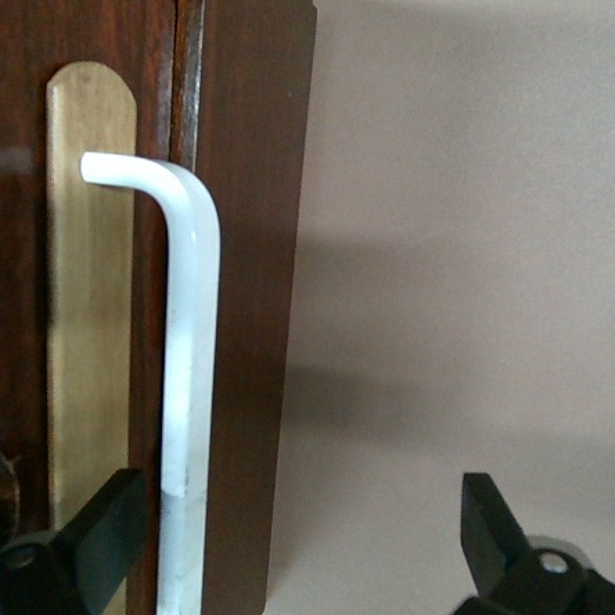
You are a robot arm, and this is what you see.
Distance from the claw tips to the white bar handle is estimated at 9.8 cm.
